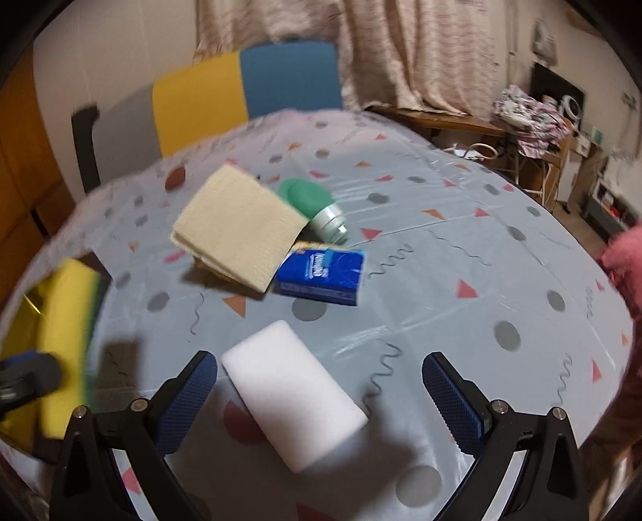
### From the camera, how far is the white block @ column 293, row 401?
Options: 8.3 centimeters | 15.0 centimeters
15.0 centimeters

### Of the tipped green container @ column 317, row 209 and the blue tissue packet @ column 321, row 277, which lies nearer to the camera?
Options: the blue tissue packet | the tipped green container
the blue tissue packet

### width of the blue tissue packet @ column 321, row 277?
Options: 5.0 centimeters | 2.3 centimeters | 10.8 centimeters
5.0 centimeters

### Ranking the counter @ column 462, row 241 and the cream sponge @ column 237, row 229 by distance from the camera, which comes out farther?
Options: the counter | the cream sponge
the counter

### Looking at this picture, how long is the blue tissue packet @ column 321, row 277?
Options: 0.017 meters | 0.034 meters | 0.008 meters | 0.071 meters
0.071 meters

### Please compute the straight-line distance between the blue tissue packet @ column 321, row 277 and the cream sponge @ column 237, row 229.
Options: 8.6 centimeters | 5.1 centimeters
8.6 centimeters

